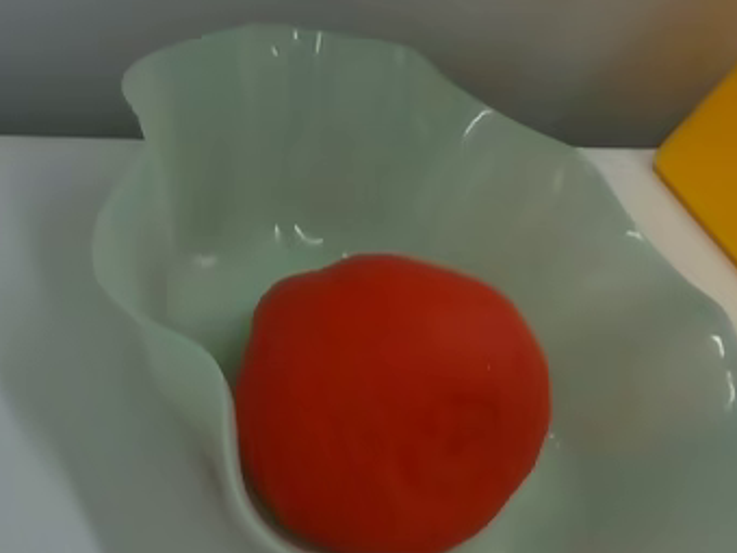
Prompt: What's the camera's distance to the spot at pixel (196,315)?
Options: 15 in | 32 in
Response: 15 in

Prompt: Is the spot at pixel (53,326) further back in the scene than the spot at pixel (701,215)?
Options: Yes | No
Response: No

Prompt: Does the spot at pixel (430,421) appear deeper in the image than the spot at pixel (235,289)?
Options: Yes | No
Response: No

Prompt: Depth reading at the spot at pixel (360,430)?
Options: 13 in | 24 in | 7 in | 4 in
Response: 13 in

